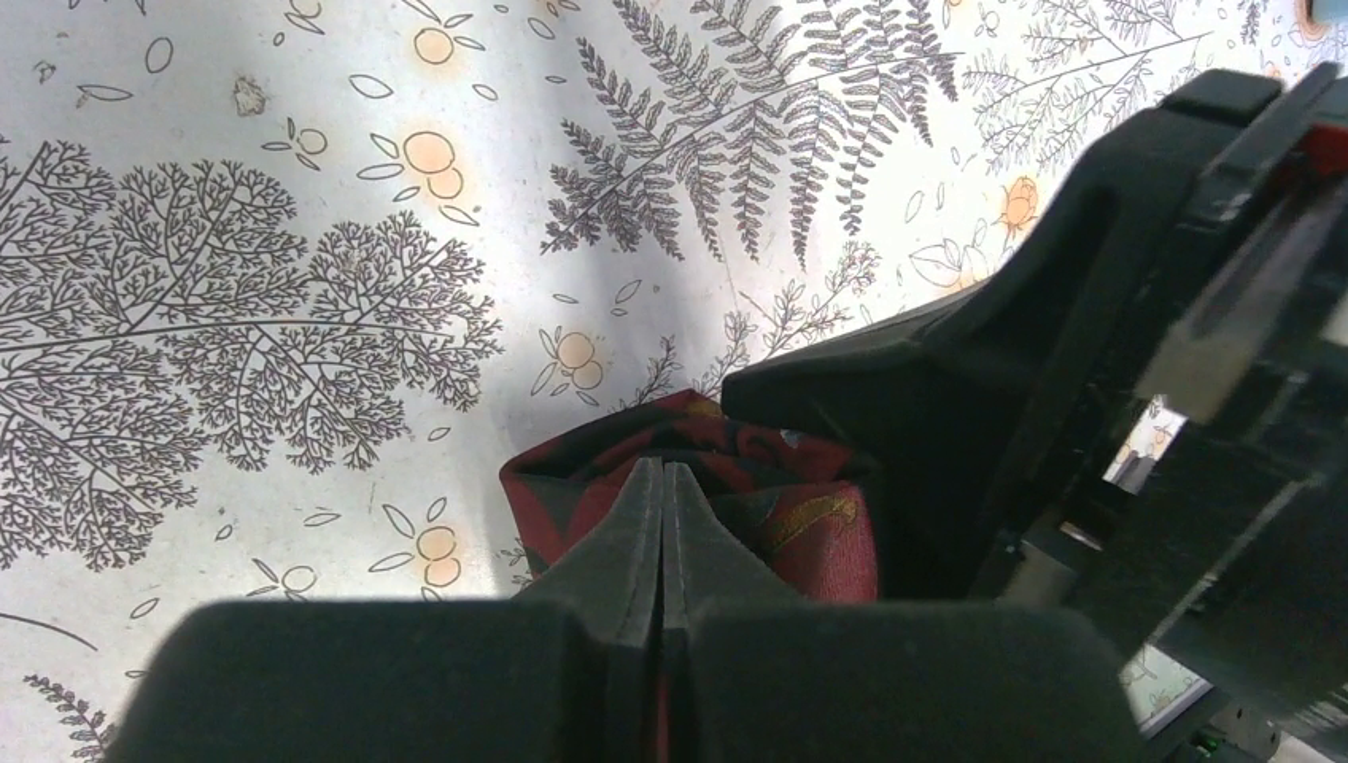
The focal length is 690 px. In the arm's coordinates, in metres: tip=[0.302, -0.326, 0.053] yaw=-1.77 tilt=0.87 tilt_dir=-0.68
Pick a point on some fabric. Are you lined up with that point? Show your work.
Fabric: at (553, 480)
Spot straight below the gripper: (602, 443)
Offset right in the image ≈ -0.016 m
Offset up in the image ≈ -0.006 m
Image right, in the arm's axes = (cos(yaw), sin(yaw)) = (cos(-1.77), sin(-1.77)) = (-0.198, -0.980)
Image up, in the arm's axes = (-sin(yaw), cos(yaw)) = (0.980, -0.198)
Move = offset right · image right + offset up · image up = -0.016 · (-0.198, -0.980) + (-0.006) · (0.980, -0.198) = (-0.003, 0.017) m
New position = tip + move = (0.302, -0.326) + (-0.003, 0.017) = (0.299, -0.309) m
Distance to move = √((-0.003)² + 0.017²) = 0.017 m
Lined up (within 0.02 m)? 0.017 < 0.02, so yes
